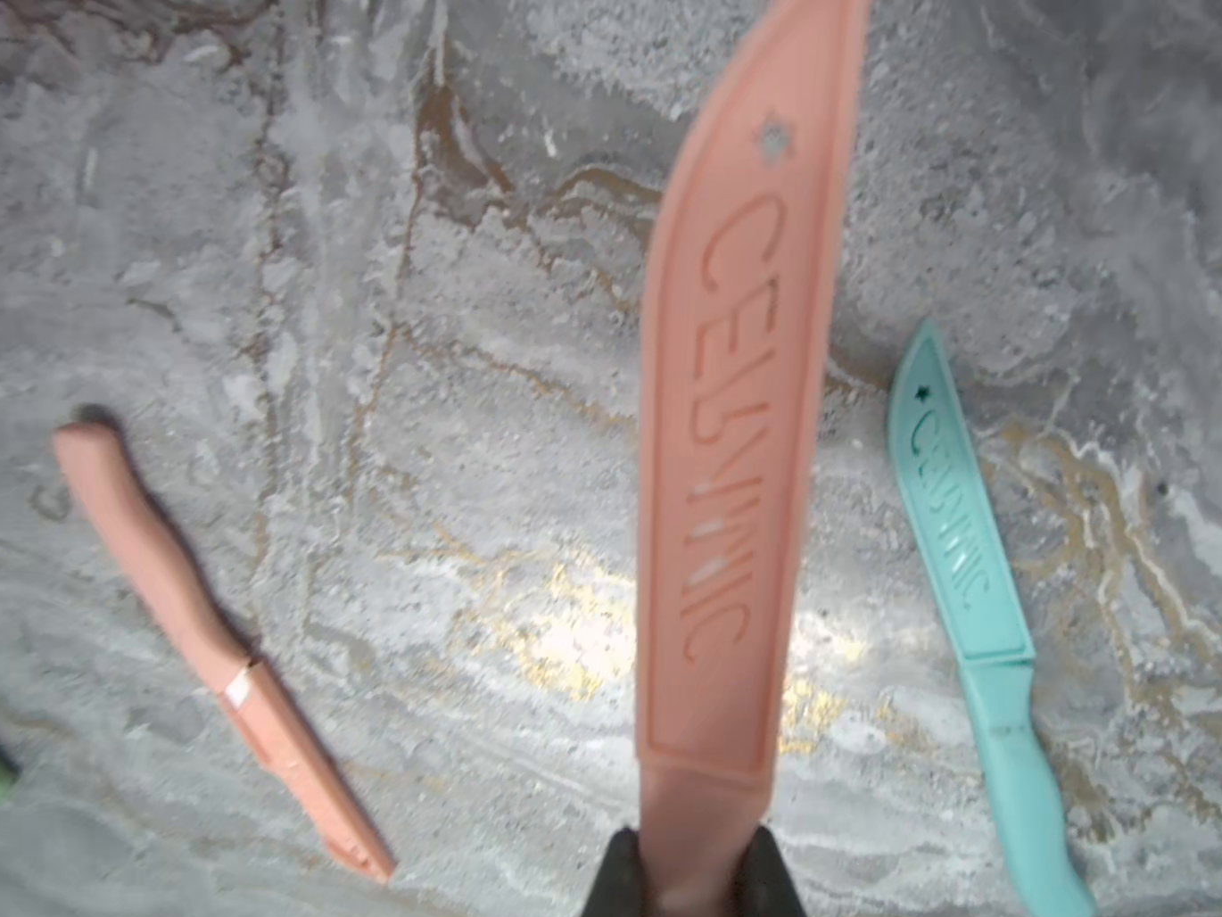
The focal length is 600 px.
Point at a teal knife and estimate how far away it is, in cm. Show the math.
Location: (934, 462)
Opposite edges: (951, 641), (1025, 620)
Apparent size = sqrt((1025 - 951)^2 + (641 - 620)^2) = 77 px
True size ≈ 2.0 cm
Distance = focal length * true size / apparent size = 600 * 2.0 / 77 = 15.6 cm
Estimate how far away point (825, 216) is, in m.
0.061
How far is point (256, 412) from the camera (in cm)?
17.6
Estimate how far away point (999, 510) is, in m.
0.157
